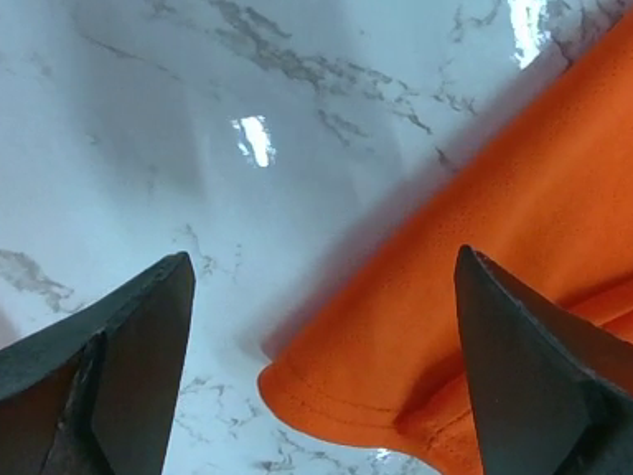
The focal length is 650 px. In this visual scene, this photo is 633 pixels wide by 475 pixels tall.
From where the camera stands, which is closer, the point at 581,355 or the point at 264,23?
the point at 581,355

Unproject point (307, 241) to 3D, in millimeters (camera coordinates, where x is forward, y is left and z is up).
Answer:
(179, 2, -1)

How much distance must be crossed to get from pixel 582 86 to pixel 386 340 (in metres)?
0.085

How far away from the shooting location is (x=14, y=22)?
137 mm

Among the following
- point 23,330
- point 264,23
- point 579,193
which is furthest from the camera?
point 23,330

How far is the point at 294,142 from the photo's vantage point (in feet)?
0.525

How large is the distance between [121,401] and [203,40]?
0.266 feet

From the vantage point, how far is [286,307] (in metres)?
0.194

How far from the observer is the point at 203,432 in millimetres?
227

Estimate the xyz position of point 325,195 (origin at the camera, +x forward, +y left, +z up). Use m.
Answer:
(0.170, -0.002, 0.011)

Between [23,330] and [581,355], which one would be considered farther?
[23,330]

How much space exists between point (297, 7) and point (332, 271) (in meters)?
0.077

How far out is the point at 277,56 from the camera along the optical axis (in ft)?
0.479

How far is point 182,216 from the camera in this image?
171 mm

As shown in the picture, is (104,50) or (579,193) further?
(579,193)

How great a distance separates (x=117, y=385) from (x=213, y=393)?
12.0cm

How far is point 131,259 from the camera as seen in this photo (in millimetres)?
179

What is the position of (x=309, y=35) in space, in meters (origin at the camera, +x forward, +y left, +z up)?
(0.143, 0.002, 0.046)

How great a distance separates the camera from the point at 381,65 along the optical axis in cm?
14.9

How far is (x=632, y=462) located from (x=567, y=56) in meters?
0.113

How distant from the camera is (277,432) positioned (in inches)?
9.04

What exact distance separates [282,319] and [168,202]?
0.052 metres

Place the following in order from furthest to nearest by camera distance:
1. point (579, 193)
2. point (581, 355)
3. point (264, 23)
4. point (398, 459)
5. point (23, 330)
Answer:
1. point (398, 459)
2. point (23, 330)
3. point (579, 193)
4. point (264, 23)
5. point (581, 355)
